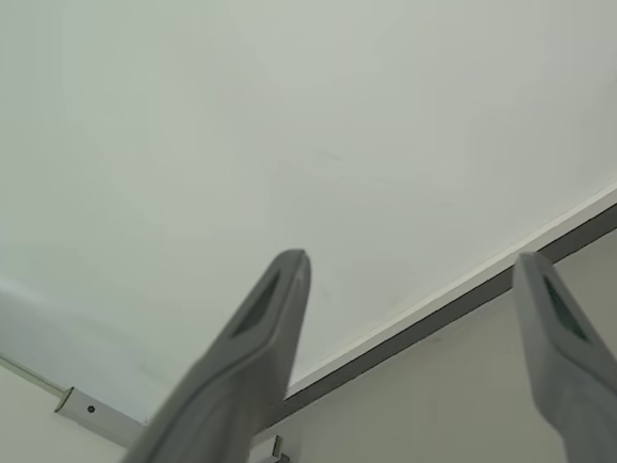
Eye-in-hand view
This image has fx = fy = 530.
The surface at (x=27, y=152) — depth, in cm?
about 85.3 centimeters
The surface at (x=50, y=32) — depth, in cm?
about 73.1 centimeters
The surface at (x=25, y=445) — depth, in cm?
about 89.1 centimeters
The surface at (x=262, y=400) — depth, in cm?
about 8.7 centimeters
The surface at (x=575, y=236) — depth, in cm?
about 73.9 centimeters
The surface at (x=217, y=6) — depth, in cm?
about 66.6 centimeters
